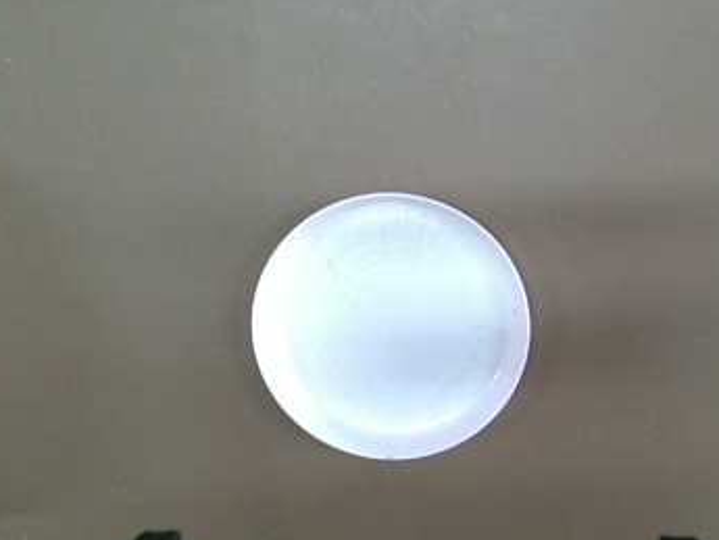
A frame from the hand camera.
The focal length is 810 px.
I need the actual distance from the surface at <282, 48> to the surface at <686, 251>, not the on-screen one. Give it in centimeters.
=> The distance is about 29.8 cm.
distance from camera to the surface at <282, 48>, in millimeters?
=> 527 mm.
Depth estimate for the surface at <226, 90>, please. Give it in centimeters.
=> It's 53.7 cm away.
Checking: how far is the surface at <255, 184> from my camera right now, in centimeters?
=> 54.8 cm.
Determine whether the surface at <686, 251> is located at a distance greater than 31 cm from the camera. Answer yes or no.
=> yes
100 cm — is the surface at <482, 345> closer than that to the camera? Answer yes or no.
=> yes
